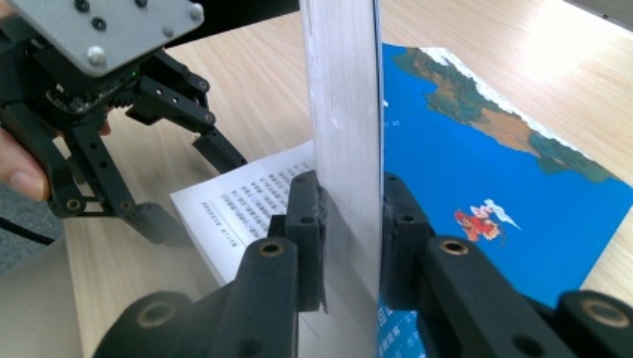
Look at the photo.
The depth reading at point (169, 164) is 0.252 m.
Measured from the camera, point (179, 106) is 0.193 m away.
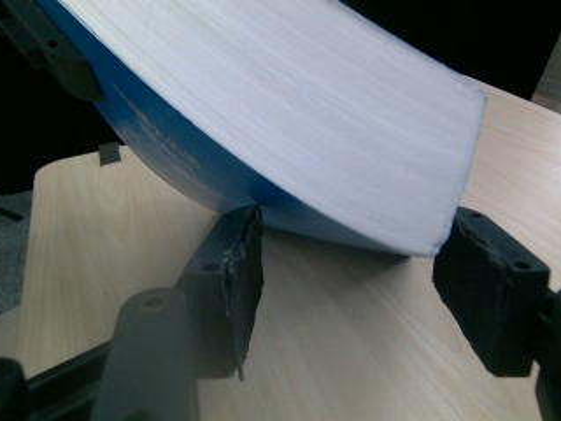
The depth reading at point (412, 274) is 0.269 m.
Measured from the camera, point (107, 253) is 0.313 m away.
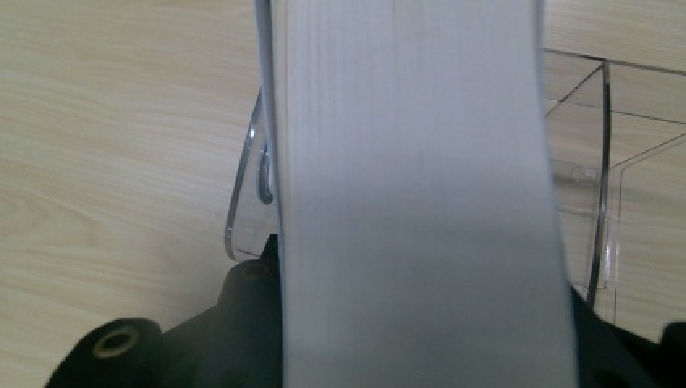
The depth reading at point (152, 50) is 0.340 m.
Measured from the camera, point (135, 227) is 0.296 m away.
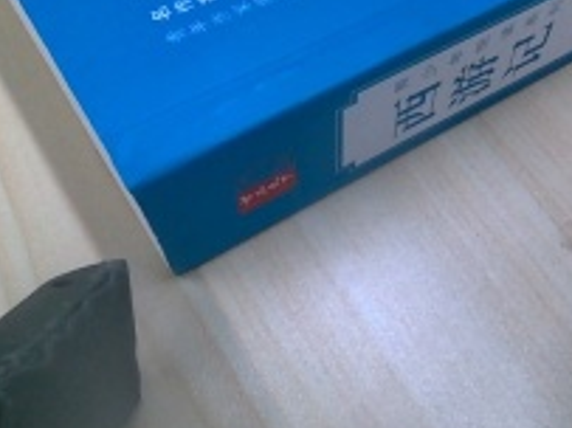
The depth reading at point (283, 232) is 0.117 m.
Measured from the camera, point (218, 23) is 0.101 m away.
